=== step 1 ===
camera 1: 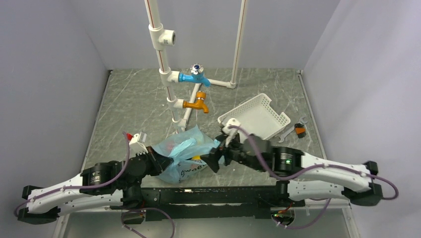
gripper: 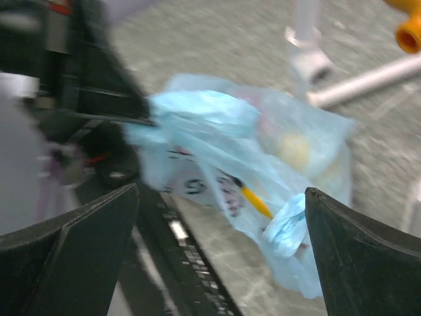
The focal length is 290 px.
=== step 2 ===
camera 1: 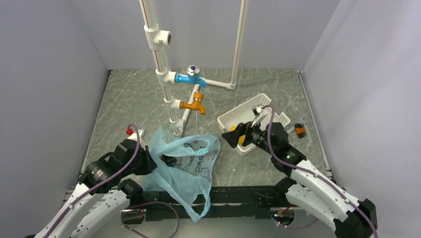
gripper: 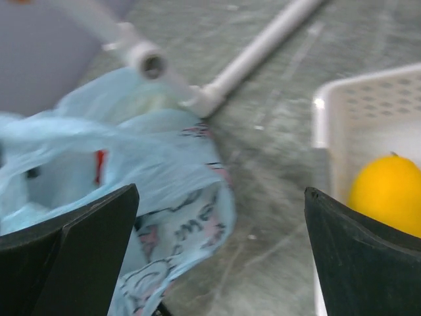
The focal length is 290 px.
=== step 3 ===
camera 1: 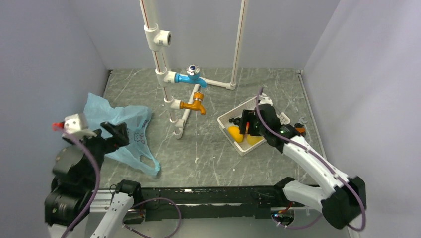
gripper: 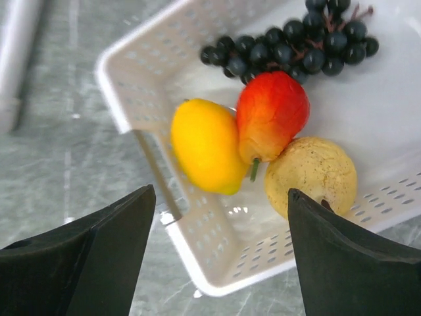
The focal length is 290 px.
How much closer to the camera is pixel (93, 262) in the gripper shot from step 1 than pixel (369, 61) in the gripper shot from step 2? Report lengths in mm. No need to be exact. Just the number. 223
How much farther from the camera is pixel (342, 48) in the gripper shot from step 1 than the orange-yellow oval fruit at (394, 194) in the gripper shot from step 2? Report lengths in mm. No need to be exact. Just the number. 290
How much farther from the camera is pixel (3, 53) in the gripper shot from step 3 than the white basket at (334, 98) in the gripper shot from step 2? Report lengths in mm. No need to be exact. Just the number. 75
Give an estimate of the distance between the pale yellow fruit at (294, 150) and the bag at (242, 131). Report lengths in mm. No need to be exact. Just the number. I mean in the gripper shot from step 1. 156
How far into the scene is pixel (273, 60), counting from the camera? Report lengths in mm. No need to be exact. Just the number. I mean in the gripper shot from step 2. 409
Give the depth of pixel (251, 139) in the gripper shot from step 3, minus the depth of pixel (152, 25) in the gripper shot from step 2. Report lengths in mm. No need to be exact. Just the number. -415
